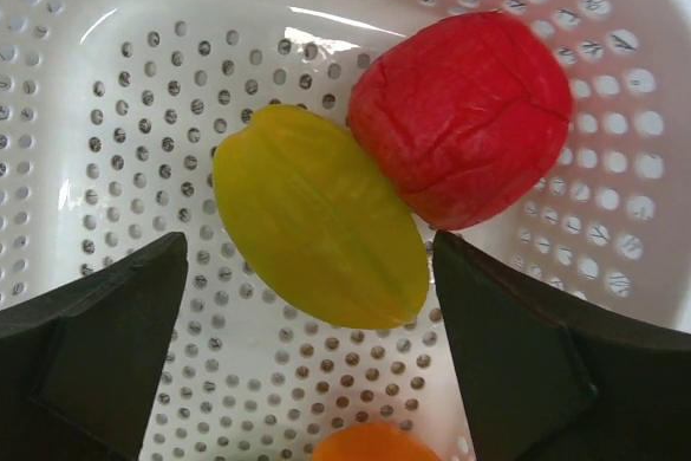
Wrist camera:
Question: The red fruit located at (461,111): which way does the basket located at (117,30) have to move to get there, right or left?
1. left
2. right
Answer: 2

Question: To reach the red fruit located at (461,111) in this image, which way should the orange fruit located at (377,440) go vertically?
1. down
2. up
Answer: 2

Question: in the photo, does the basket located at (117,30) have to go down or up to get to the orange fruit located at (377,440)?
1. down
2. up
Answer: 1

